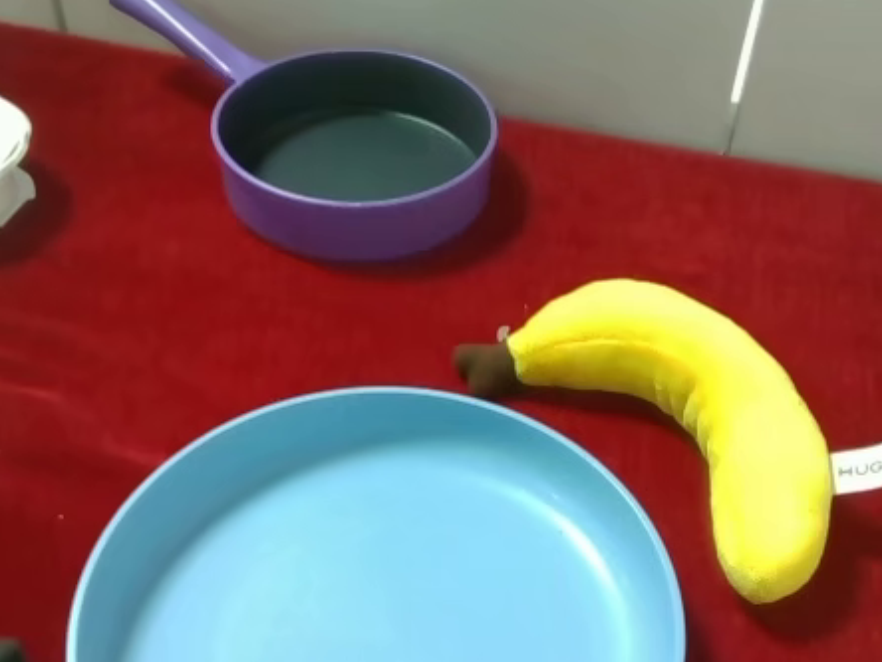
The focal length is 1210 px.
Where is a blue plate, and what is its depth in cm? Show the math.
Location: (382, 631)
Edge pixels: (68, 637), (686, 637)
Size in pixels = 686 - 68 = 618 px
True size ~ 20.6 cm
Distance = focal length * true size / size in pixels = 1210 * 20.6 / 618 = 40.3 cm
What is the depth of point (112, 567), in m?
0.422
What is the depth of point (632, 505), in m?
0.451
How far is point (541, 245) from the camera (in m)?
0.609
